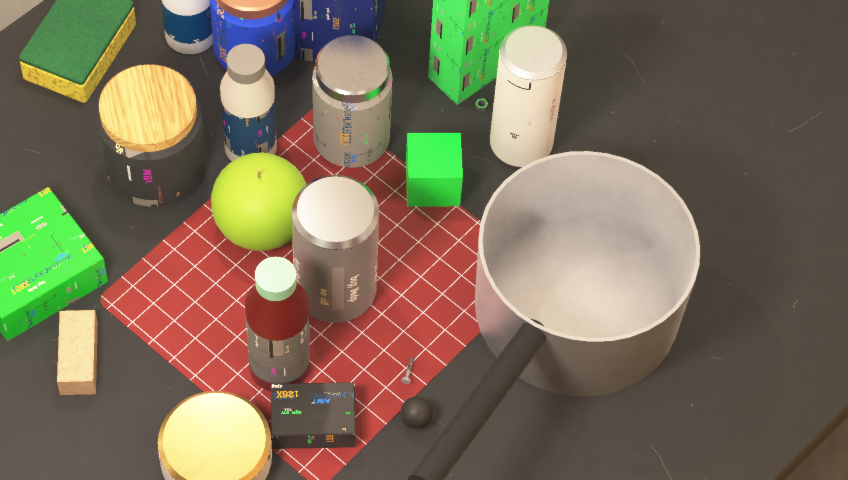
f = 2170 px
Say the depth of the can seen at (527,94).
1.71m
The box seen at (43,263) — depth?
1.70m
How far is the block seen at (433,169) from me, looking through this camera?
1.75m
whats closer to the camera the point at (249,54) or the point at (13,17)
the point at (249,54)
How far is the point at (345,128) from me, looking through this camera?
1.74m
